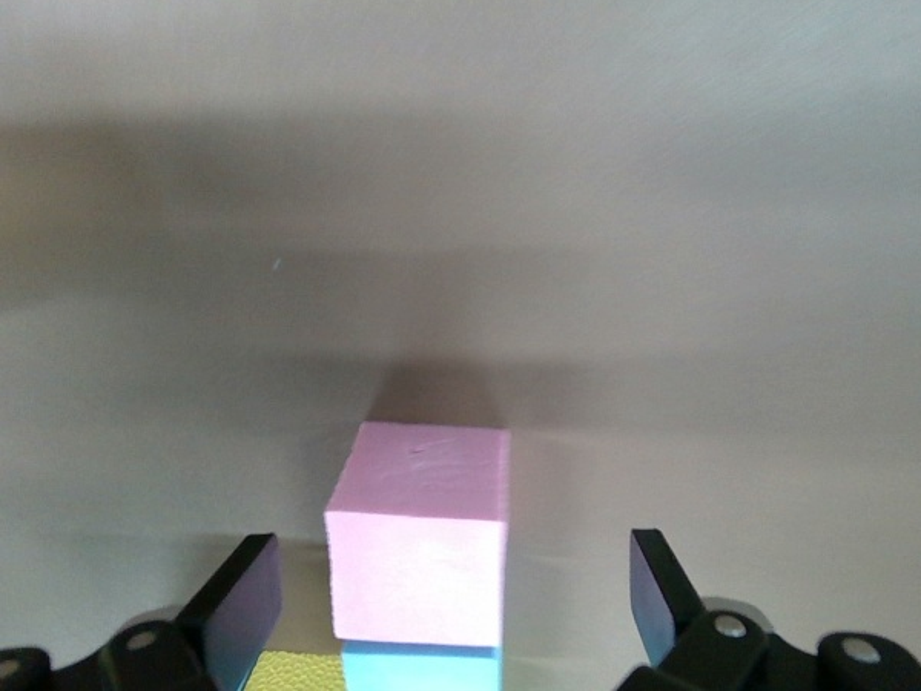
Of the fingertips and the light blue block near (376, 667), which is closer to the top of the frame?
the fingertips
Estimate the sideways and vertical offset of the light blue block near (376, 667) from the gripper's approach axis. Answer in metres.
0.033 left, then 0.076 down
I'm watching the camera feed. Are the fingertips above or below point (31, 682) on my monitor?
above
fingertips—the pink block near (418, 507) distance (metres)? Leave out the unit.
0.041
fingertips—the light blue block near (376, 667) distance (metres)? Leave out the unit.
0.098
